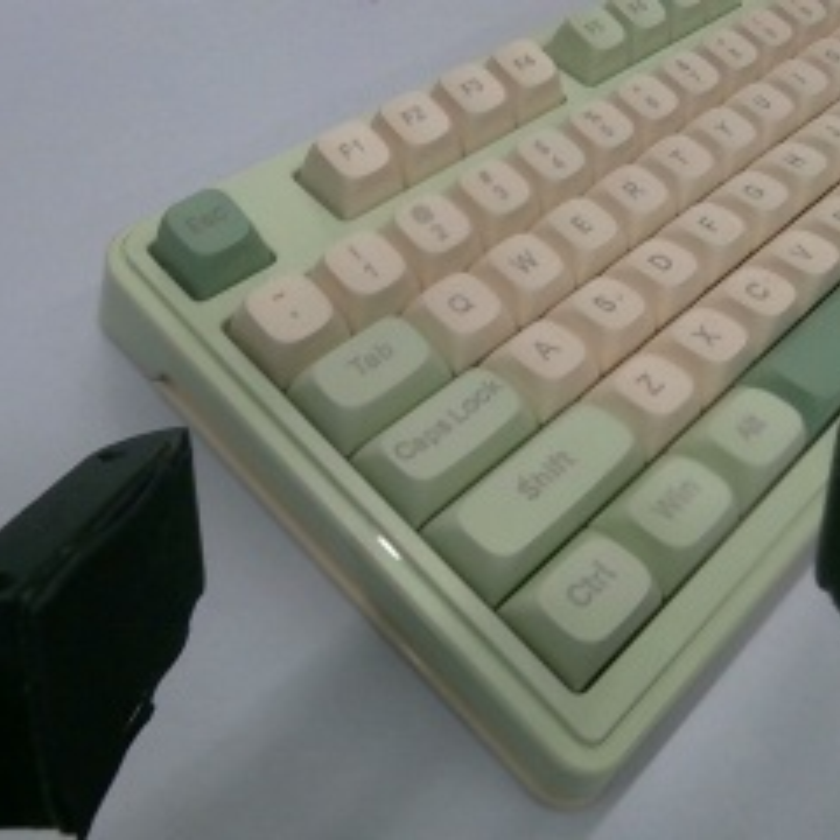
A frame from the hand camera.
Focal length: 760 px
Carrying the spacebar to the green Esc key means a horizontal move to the left in the frame.
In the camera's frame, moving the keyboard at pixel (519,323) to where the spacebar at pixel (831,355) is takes 6cm to the right, 1cm down and 0cm back.
